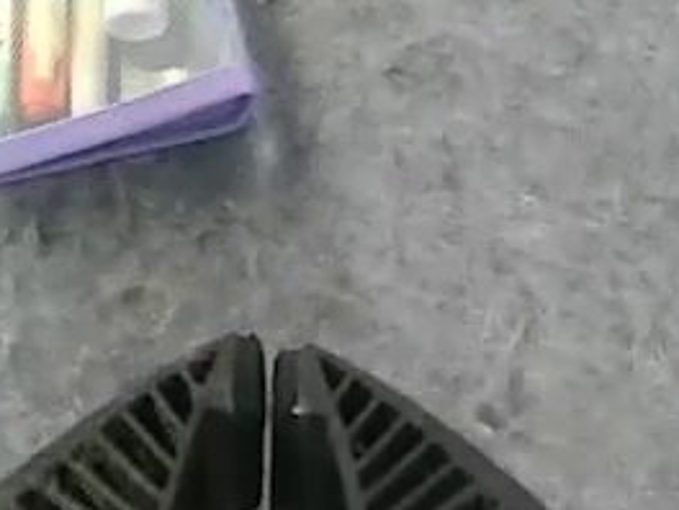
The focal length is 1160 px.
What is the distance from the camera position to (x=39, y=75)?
0.365 meters

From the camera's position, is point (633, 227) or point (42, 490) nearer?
point (42, 490)

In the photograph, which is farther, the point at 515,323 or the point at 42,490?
the point at 515,323

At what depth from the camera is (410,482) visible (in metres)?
0.110

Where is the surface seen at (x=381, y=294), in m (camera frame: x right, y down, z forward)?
(0.012, 0.011, 0.334)

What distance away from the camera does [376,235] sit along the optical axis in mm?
341

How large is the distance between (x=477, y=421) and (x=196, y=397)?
20.8 centimetres

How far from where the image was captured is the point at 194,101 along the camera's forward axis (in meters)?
0.339

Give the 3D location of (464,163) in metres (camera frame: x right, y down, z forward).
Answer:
(0.037, -0.027, 0.344)

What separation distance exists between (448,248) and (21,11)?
16.1cm

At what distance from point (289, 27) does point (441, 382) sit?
4.91 inches

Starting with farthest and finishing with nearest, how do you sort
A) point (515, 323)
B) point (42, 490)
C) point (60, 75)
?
point (60, 75) → point (515, 323) → point (42, 490)

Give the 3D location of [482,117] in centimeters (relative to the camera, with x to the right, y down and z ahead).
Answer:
(4.3, -4.2, 34.8)

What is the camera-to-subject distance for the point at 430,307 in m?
0.331

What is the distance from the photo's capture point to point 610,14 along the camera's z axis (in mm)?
353

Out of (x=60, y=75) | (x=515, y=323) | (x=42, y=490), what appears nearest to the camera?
(x=42, y=490)

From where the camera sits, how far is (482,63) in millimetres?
354

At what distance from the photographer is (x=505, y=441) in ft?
1.037

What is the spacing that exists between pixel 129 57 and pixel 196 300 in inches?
3.28

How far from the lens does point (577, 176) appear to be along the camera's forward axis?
0.337 meters

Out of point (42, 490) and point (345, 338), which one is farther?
point (345, 338)

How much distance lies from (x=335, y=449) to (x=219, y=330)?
0.748ft

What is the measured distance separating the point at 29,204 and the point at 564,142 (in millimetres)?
165
